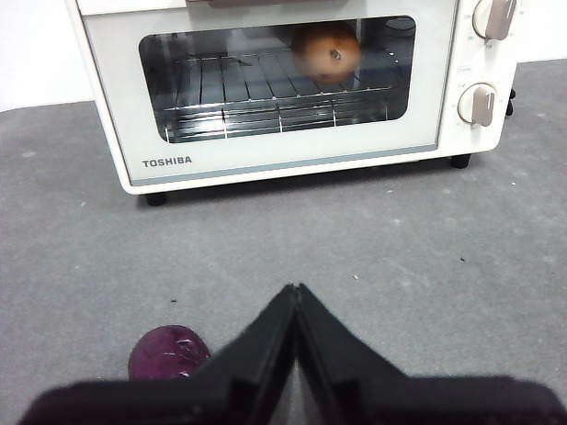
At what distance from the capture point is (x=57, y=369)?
0.851 feet

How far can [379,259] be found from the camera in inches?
12.77

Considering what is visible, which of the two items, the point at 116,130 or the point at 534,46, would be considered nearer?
the point at 116,130

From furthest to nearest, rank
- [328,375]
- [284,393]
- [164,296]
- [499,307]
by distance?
[164,296]
[499,307]
[284,393]
[328,375]

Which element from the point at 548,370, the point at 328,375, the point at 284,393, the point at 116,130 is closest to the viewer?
the point at 328,375

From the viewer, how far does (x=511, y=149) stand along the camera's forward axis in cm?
47.4

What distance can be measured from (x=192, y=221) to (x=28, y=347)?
15.9 centimetres

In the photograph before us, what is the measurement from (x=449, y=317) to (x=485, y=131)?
0.211 metres

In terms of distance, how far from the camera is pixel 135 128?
35.4 centimetres

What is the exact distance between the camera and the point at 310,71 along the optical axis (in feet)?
1.153

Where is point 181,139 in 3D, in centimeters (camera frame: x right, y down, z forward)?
(-8.9, -6.3, 36.6)

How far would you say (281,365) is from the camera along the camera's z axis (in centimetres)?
9.6

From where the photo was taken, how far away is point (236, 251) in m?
0.345

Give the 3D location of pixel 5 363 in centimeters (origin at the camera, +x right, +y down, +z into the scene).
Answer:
(-17.4, 9.5, 26.6)

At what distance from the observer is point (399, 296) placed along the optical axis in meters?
0.289

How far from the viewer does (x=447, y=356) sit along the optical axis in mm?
246

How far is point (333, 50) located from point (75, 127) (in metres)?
0.442

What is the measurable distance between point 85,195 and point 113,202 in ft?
0.129

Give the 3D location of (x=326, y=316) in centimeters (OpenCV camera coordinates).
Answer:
(1.1, 2.6, 10.5)

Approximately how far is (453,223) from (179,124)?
0.250 metres

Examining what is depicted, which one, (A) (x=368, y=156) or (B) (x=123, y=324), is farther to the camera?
(A) (x=368, y=156)

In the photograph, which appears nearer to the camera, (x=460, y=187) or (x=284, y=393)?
(x=284, y=393)

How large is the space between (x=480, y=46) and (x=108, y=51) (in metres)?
0.300
